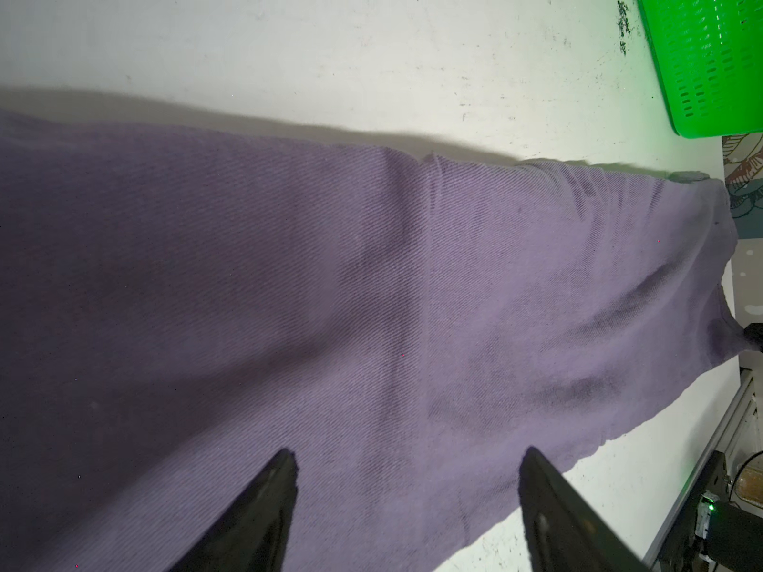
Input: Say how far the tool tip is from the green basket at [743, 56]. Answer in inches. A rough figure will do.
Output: 17 in
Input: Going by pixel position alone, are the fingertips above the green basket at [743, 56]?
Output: no
